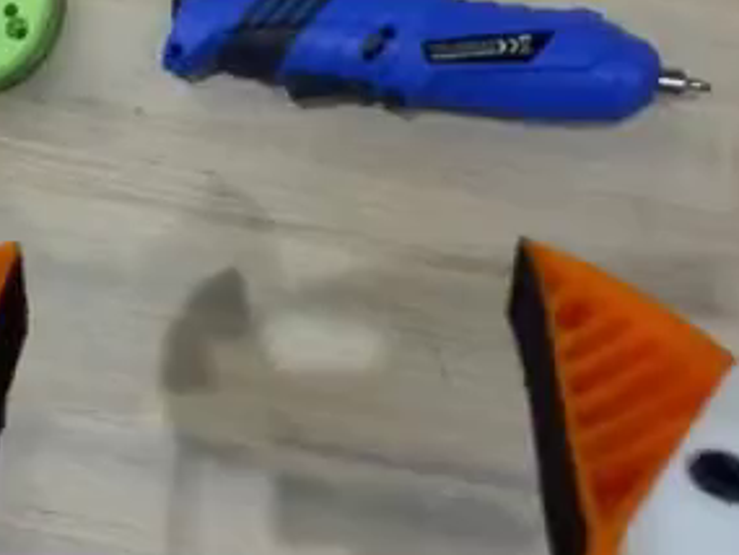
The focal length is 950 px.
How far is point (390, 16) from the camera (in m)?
0.385
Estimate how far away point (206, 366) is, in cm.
41.5
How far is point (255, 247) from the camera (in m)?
0.419
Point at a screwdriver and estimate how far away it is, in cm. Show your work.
Location: (413, 40)
Edges: (169, 26), (663, 67)
Span in pixels = sqrt((663 - 169)^2 + (67 - 26)^2) = 496 px
Real span ≈ 20.1 cm
Depth = focal length * real span / span in pixels = 950 * 20.1 / 496 = 38.5 cm
